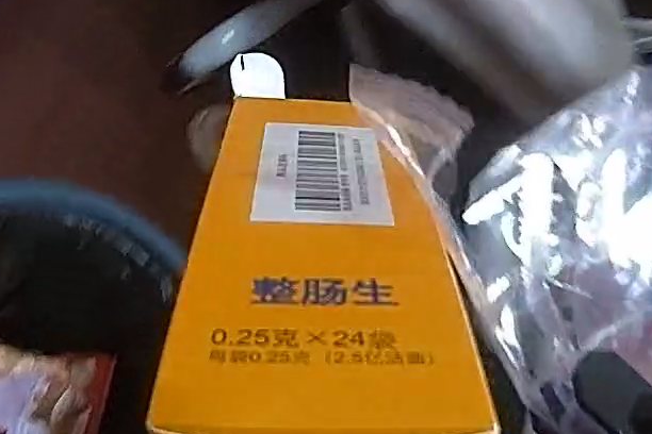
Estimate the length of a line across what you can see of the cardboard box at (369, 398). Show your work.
Real span ≈ 4.4 cm
Edges: (164, 347), (496, 430)
Apparent span = sqrt((496 - 164)^2 + (430 - 347)^2) = 342 px
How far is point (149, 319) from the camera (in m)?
0.440
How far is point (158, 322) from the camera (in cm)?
43.8
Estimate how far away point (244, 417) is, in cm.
7.6
